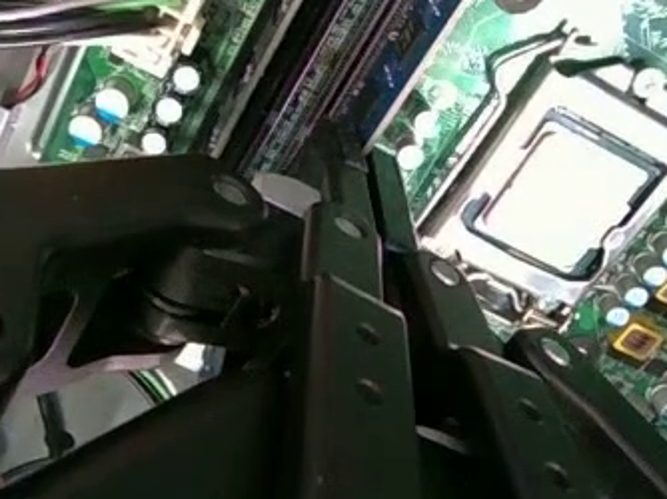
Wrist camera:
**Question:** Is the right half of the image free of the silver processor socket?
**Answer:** no

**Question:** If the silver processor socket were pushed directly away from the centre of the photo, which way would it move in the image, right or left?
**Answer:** right

